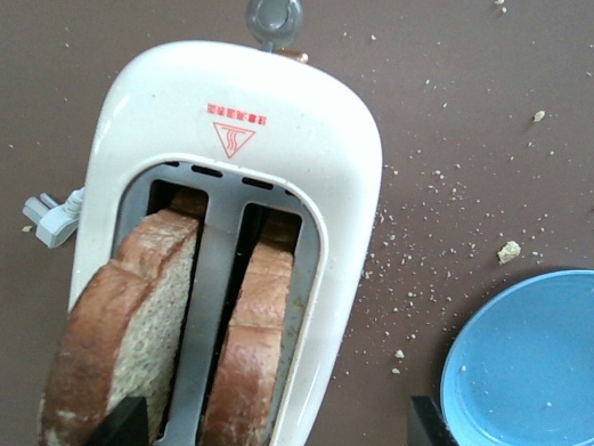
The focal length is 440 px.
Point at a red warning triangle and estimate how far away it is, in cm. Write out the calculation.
Location: (233, 137)
Opposite edges: (220, 141), (246, 129)
Span in the image = √((246 − 220)² + (141 − 129)²) = 29 px
Physical span ≈ 1.1 cm
Depth = focal length × physical span / span in the image = 440 × 1.1 / 29 = 16.7 cm
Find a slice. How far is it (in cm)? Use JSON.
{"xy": [116, 353], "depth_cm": 12.9}
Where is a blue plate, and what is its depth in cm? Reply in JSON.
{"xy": [555, 376], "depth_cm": 36.8}
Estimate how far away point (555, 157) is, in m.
0.33
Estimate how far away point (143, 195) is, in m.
0.19
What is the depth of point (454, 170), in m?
0.34
